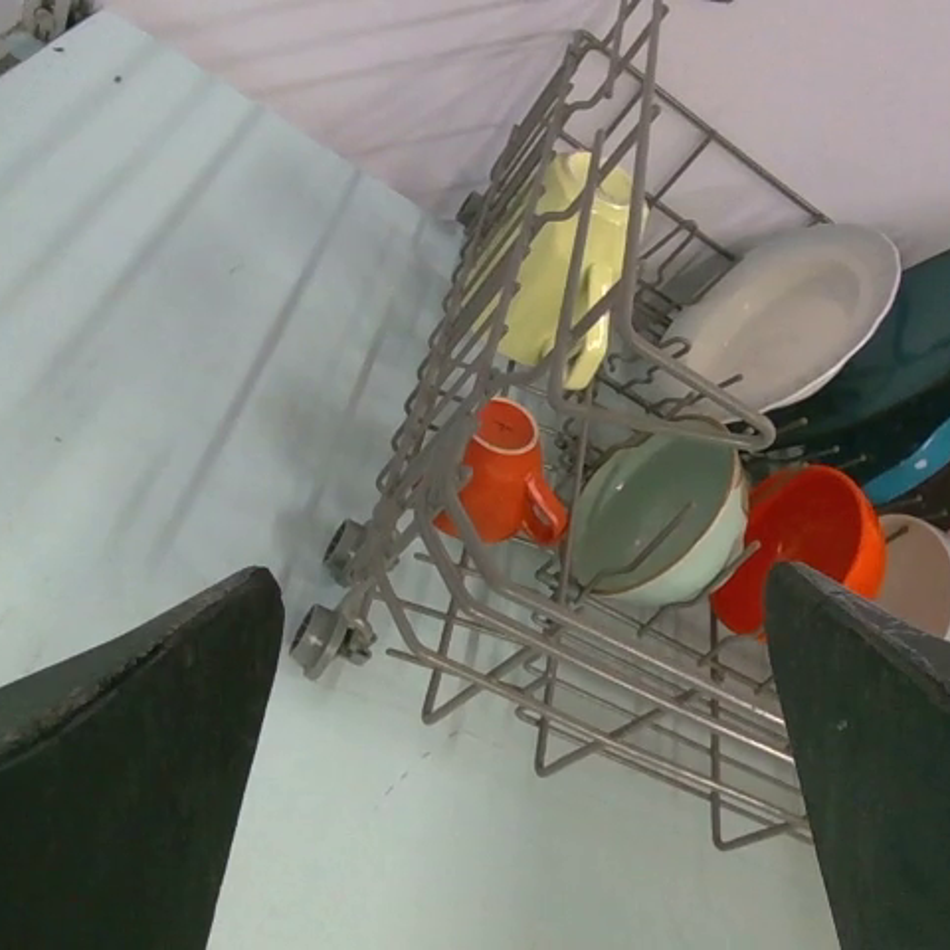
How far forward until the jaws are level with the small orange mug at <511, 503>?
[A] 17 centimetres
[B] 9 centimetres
[A] 17 centimetres
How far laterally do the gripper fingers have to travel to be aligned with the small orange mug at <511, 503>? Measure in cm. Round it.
1 centimetre to the right
